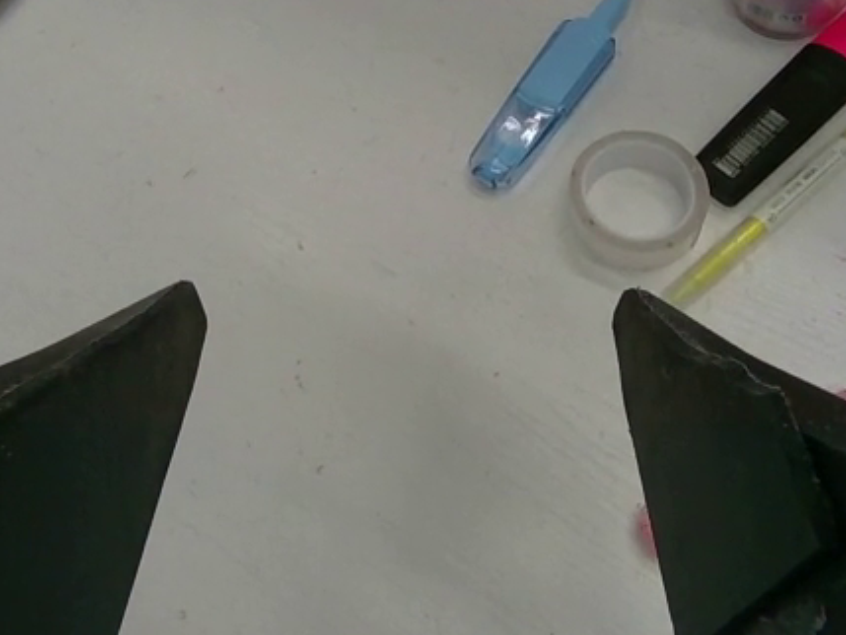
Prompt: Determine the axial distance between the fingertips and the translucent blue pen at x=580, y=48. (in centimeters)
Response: I'd say 17.8 cm.

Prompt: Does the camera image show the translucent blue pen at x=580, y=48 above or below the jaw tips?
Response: In the camera image, the translucent blue pen at x=580, y=48 is above the jaw tips.

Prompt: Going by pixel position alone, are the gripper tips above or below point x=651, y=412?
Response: In the image, the gripper tips are above point x=651, y=412.

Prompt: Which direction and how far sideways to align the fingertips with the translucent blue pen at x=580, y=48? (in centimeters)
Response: Maybe 6.4 cm to the right.

